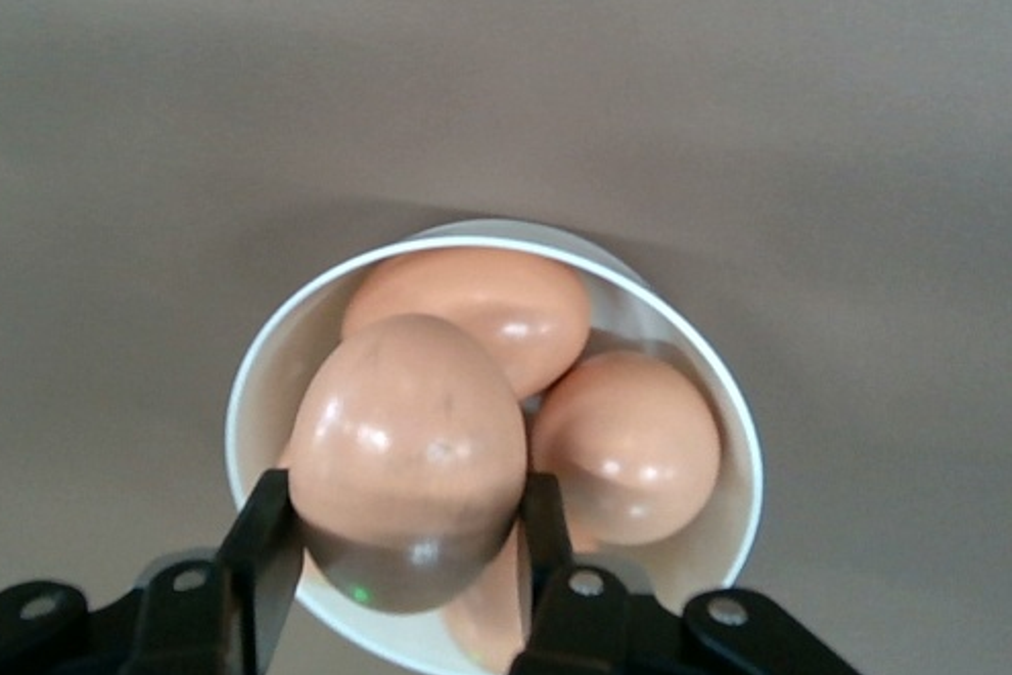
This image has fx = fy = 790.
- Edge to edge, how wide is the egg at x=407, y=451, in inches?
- 2 in
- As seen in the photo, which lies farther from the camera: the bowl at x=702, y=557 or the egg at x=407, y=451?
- The bowl
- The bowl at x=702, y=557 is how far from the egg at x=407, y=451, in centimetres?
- 8 cm
